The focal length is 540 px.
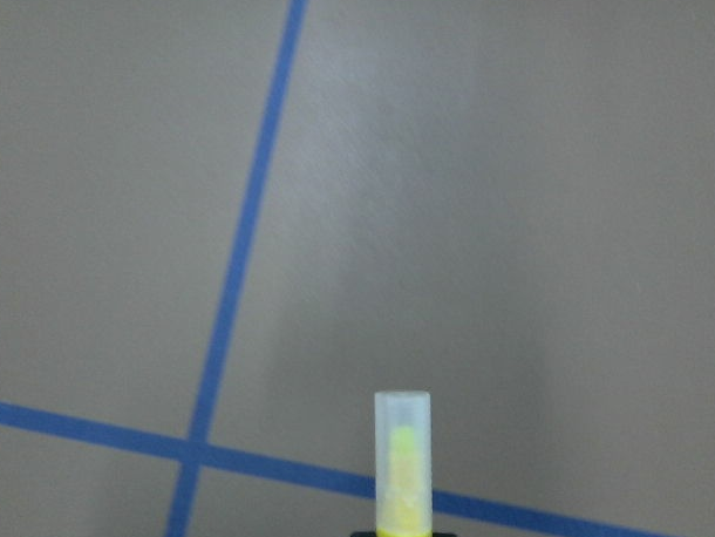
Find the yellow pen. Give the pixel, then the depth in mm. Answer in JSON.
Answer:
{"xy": [401, 473], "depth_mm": 150}

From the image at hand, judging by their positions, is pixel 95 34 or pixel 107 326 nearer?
pixel 107 326

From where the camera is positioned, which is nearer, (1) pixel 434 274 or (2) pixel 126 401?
(2) pixel 126 401

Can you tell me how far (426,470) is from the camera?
0.502ft

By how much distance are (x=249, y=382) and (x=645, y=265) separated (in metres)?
0.24

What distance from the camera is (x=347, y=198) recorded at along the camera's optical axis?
319mm

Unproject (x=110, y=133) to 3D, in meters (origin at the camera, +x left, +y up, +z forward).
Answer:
(0.147, 0.081, 0.322)

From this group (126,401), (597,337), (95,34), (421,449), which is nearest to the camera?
(421,449)

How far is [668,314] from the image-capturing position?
0.31 m

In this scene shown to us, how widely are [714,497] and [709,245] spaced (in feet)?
0.47

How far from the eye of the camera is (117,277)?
11.65 inches

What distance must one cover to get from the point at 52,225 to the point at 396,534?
258 mm

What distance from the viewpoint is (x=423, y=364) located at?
0.29 m

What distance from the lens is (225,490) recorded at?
267mm

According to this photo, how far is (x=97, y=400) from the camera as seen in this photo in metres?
0.28

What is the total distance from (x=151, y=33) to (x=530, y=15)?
0.25 meters

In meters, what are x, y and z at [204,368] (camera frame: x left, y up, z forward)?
(0.080, -0.053, 0.284)

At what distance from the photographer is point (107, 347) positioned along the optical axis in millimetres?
284
